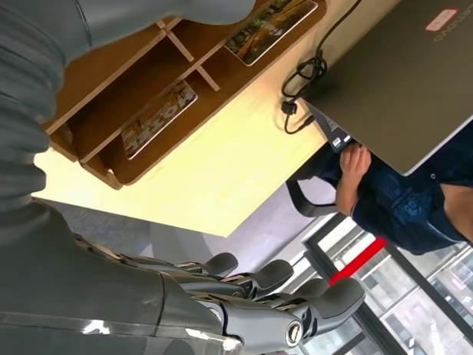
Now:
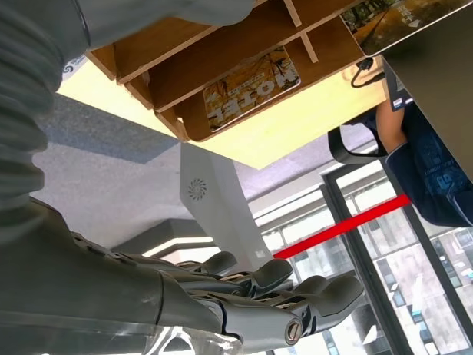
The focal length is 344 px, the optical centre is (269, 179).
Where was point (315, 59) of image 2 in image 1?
[216, 87]
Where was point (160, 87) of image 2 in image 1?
[82, 141]
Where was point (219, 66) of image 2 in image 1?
[131, 109]
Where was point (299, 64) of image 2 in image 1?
[204, 94]
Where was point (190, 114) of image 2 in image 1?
[118, 162]
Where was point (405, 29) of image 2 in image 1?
[274, 38]
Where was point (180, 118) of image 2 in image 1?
[110, 170]
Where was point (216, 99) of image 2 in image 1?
[132, 134]
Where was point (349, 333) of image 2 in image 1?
out of view
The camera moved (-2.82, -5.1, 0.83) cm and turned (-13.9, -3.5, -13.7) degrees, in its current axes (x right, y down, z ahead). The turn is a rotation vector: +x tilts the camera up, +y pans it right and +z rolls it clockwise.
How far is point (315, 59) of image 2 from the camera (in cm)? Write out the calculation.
Same point in image 1: (216, 87)
Lens distortion: small
Without the rotation = (216, 87) rotated by (13.9, 3.5, 13.7) degrees = (269, -18)
Parallax in y = -18 − 59 = -77 px
Pixels from centre = -18 − 179 = -197 px
Depth = (focal length × move down − pixels from centre × move ahead) / parallax = (344 × (-5.1) − (-197) × 0.83) / (-77) = (-1754.4 − (-163.51)) / (-77) = -1590.89 / (-77) = 20.7 cm
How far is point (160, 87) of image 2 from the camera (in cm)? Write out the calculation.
Same point in image 1: (82, 141)
Lens distortion: small
Without the rotation = (82, 141) rotated by (13.9, 3.5, 13.7) degrees = (121, 12)
Parallax in y = 12 − 87 = -75 px
Pixels from centre = 12 − 179 = -167 px
Depth = (focal length × move down − pixels from centre × move ahead) / parallax = (344 × (-5.1) − (-167) × 0.83) / (-75) = (-1754.4 − (-138.61)) / (-75) = -1615.79 / (-75) = 21.5 cm
